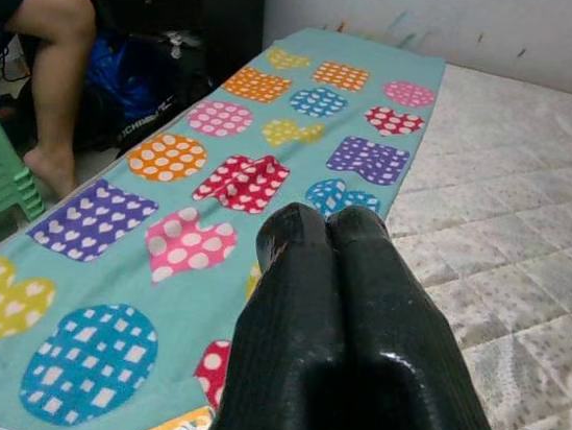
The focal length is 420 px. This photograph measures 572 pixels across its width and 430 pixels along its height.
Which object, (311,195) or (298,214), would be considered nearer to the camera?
(298,214)

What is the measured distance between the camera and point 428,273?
0.582 metres

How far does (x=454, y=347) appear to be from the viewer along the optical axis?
0.067 metres

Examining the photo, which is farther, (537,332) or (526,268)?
(526,268)

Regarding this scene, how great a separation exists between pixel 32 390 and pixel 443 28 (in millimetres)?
1246

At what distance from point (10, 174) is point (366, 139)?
0.831 meters

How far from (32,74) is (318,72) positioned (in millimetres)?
667

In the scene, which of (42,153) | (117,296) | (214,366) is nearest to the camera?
(214,366)

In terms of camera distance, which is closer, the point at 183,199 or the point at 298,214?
the point at 298,214

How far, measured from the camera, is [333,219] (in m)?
0.099

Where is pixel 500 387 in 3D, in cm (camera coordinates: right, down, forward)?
(23.6, 18.9, 46.5)

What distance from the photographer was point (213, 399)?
0.425 metres

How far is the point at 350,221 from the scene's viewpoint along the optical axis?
0.092 metres

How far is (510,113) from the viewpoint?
39.12 inches

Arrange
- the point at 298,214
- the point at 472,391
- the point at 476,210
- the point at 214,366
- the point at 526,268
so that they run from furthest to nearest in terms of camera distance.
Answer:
the point at 476,210 > the point at 526,268 > the point at 214,366 > the point at 298,214 > the point at 472,391

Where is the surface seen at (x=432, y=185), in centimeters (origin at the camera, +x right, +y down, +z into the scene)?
(25.9, -5.2, 74.4)

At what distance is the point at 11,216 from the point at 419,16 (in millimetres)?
1228

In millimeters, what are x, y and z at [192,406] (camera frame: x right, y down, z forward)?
(-91, 185, 416)

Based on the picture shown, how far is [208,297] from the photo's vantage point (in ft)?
1.690

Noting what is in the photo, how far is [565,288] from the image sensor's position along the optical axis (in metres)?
0.584

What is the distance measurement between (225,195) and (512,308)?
430 mm

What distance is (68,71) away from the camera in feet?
3.183

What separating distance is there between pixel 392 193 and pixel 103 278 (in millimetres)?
457
